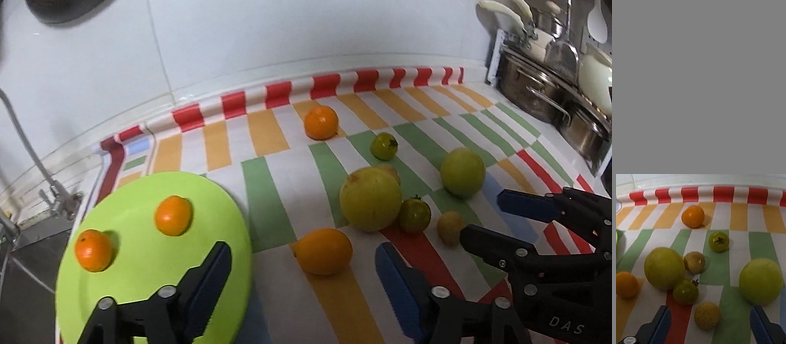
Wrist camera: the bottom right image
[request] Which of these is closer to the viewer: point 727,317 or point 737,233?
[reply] Point 727,317
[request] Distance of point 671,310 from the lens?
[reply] 176 mm
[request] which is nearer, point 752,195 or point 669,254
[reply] Point 669,254
